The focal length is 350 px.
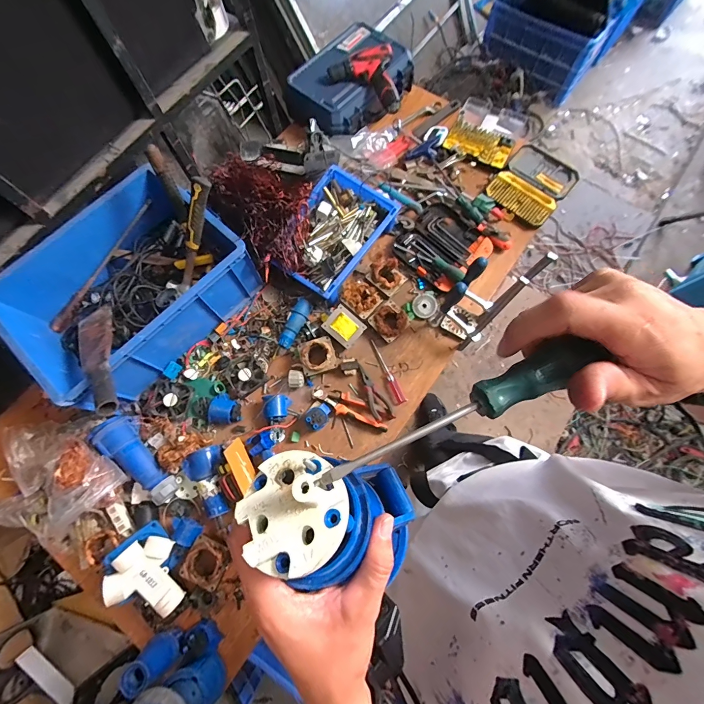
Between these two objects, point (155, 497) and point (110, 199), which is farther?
point (110, 199)

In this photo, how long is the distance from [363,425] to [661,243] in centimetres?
218.6

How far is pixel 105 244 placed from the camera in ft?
2.913

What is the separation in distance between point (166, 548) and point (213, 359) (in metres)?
0.412

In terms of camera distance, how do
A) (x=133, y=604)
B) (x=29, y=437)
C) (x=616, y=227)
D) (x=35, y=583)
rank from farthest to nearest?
1. (x=616, y=227)
2. (x=35, y=583)
3. (x=29, y=437)
4. (x=133, y=604)

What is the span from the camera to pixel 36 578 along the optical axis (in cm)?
103.0

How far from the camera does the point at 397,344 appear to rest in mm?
891

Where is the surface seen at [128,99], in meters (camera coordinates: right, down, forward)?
(-0.537, -0.607, 0.838)

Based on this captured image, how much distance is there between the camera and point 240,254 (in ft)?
2.506

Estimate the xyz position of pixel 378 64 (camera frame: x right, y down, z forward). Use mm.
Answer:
(74, -798, 968)

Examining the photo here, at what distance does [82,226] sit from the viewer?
83.7 centimetres

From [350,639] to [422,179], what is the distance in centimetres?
107.0

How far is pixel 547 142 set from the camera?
7.265ft

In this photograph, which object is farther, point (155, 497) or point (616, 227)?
point (616, 227)

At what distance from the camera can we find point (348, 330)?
82.1 centimetres

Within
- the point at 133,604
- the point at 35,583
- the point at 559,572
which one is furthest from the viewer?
the point at 35,583

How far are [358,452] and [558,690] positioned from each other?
62.3cm

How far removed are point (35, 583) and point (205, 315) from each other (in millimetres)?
968

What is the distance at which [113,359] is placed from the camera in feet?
2.235

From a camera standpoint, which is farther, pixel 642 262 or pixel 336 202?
pixel 642 262

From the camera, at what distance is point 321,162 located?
90.5 cm

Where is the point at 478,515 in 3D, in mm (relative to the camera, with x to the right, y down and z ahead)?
(144, 187, 397)

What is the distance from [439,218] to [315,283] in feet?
1.358
